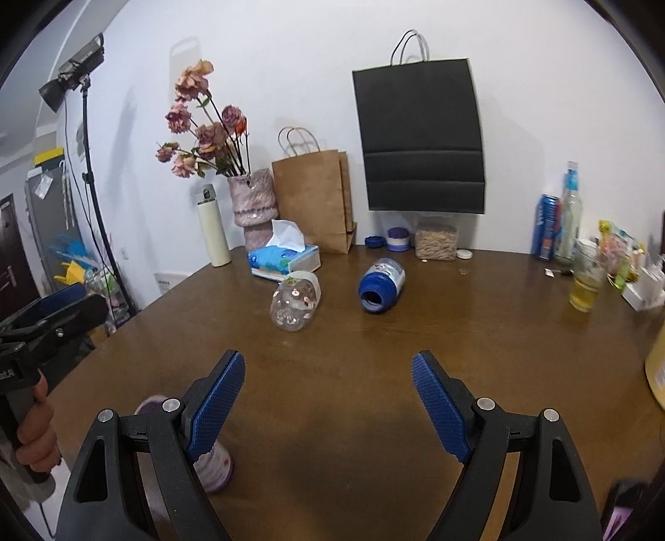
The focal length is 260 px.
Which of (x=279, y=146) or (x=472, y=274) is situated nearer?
(x=472, y=274)

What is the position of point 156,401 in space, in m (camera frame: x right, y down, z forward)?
(-0.140, 0.097, 0.157)

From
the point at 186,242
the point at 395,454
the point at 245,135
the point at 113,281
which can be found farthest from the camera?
the point at 113,281

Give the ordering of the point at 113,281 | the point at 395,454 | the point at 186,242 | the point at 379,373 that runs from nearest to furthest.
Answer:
the point at 395,454 < the point at 379,373 < the point at 186,242 < the point at 113,281

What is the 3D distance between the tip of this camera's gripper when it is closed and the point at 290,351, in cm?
23.0

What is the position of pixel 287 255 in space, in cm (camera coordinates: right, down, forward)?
(-8.6, -5.5, 52.4)

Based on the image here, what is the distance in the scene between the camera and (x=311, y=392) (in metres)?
0.275

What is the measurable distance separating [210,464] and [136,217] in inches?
54.07

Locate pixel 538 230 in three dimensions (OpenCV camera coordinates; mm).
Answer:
(519, -127, 467)

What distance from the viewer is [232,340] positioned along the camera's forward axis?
0.377 meters

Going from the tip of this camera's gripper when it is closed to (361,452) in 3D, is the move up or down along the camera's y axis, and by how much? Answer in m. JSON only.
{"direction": "down", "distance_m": 0.123}

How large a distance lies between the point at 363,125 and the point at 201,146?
14.94 inches

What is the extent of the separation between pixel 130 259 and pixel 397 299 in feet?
5.289

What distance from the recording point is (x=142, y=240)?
1.113 m

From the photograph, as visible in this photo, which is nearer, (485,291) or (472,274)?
(485,291)

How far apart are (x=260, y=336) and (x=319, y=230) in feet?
1.160

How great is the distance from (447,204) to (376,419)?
0.406 metres

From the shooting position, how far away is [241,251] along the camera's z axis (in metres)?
0.774

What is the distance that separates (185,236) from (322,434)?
1017 mm

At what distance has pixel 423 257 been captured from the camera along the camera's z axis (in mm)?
556

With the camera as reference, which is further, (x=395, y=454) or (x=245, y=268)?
(x=245, y=268)

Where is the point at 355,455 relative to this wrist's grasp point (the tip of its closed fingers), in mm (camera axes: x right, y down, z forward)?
(23, 124, 69)

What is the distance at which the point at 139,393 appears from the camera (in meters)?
0.273

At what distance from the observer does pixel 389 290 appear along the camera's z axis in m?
0.379

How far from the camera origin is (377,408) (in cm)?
24.4

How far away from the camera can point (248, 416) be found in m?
0.249

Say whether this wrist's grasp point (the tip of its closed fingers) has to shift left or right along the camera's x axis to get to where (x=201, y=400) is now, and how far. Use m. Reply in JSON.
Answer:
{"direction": "left", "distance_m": 0.044}
